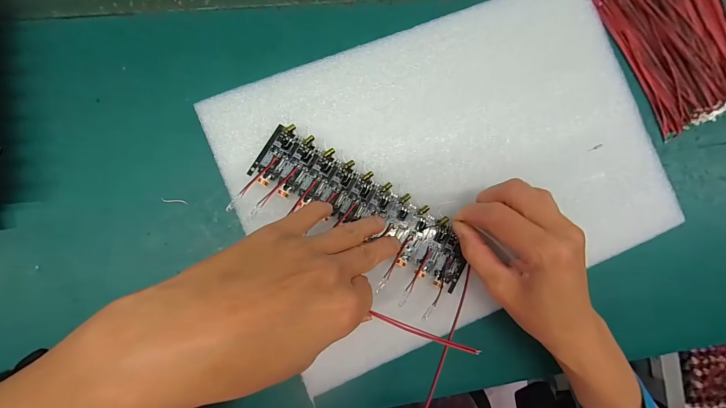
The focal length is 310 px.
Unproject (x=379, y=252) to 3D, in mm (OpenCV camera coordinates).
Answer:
(10, 30, 188)

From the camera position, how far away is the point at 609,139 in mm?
240

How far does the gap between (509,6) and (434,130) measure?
116 mm

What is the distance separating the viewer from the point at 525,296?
176mm

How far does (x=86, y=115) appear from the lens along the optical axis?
0.210 meters

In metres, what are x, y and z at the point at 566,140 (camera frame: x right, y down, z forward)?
(0.157, -0.049, 0.237)

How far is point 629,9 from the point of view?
25.4cm

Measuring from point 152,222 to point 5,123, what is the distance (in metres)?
0.107

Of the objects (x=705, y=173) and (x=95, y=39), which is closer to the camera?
(x=95, y=39)

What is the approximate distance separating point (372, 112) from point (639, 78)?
0.756ft

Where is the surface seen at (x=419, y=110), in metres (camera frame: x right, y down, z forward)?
(0.042, -0.069, 0.229)

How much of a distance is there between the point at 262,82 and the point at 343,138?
70 millimetres

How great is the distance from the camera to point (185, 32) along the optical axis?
9.05 inches

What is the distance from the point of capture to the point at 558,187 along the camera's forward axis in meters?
0.235

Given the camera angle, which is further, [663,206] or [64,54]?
[663,206]

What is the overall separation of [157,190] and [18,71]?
11.8 cm

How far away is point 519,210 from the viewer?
18.3cm

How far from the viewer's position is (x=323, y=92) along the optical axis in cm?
22.2

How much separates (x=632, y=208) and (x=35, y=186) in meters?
0.428

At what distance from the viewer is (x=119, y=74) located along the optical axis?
220 mm
